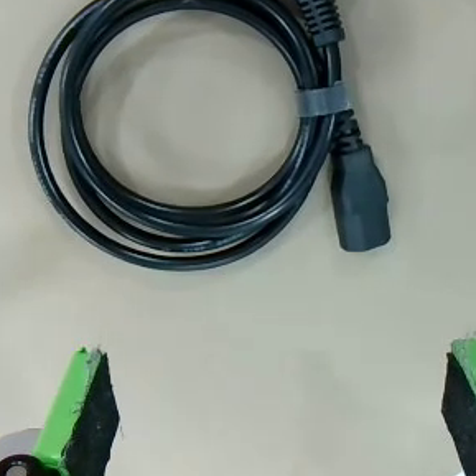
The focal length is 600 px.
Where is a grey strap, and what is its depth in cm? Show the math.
Position in the image: (331, 101)
Opposite edges: (298, 105), (347, 95)
Size in pixels = √((347 − 298)² + (105 − 95)²) = 50 px
True size ≈ 2.0 cm
Depth = focal length × true size ÷ size in pixels = 600 × 2.0 ÷ 50 = 24.0 cm
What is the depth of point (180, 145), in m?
0.25
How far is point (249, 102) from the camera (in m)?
0.25
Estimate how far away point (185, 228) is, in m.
0.25
